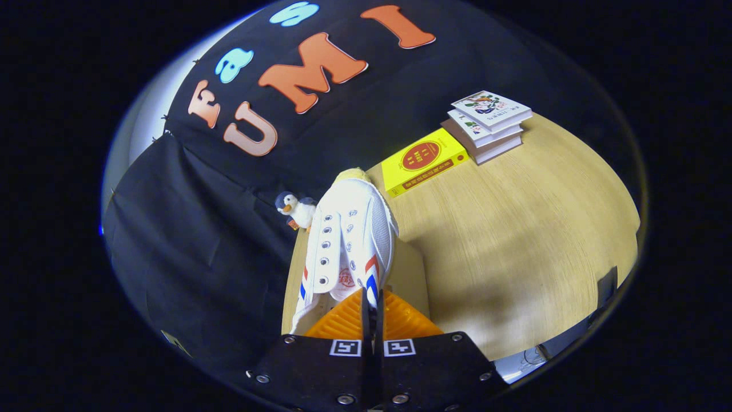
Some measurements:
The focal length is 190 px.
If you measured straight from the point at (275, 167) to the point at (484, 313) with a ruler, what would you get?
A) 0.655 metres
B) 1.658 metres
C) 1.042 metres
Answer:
C
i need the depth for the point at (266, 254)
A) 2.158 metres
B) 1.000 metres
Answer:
B
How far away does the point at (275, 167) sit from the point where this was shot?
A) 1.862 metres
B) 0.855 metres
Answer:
B
